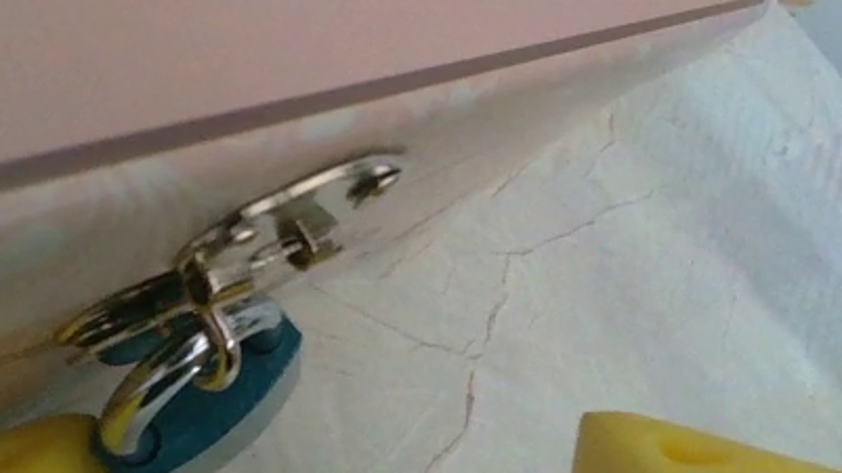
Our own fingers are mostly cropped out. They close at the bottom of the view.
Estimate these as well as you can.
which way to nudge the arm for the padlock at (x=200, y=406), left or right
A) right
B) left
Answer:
B
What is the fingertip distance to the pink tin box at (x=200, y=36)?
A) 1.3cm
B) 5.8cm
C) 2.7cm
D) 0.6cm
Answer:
B
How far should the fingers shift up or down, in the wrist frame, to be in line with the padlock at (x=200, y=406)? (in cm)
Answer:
Up: 1.4cm.
